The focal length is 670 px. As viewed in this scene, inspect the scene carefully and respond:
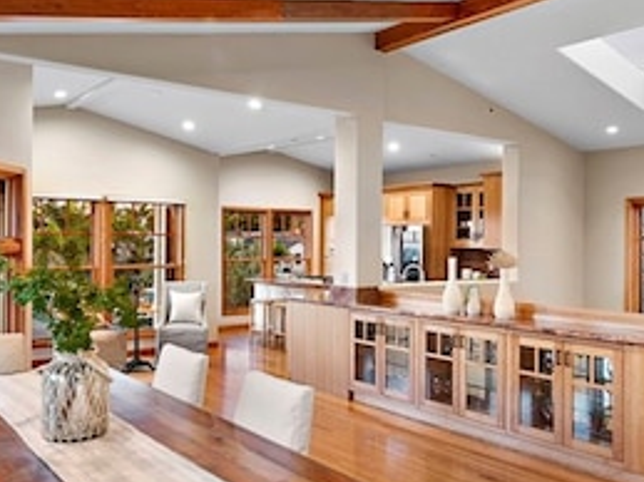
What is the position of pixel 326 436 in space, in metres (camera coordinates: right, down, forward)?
(0.01, 1.46, 4.97)

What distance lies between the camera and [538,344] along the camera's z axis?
15.3ft

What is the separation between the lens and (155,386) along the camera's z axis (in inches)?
120

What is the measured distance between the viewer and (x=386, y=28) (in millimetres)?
5982

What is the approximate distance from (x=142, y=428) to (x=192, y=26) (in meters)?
2.87

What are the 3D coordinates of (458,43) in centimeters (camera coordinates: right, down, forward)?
(115, -171, 597)

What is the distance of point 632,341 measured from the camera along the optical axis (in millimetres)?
4185

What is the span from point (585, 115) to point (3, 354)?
20.1 feet

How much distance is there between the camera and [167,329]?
24.0 feet

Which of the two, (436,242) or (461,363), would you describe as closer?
(461,363)

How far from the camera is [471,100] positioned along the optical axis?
23.0ft

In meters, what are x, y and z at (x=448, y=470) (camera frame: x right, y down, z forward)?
(0.77, 1.45, 4.29)

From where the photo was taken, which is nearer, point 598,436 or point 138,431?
point 138,431

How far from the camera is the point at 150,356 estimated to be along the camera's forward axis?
810cm

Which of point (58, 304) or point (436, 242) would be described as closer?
point (58, 304)

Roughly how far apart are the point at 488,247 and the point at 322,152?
3018 mm

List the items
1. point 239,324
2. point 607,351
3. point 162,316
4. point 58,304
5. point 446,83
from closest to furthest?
1. point 58,304
2. point 607,351
3. point 446,83
4. point 162,316
5. point 239,324

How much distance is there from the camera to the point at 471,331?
510 cm

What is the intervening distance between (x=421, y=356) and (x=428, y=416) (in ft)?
1.53

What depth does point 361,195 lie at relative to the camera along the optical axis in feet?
19.8

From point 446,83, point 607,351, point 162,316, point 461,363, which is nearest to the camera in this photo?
point 607,351

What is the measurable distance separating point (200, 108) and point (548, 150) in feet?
13.2

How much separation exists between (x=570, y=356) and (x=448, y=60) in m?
3.14
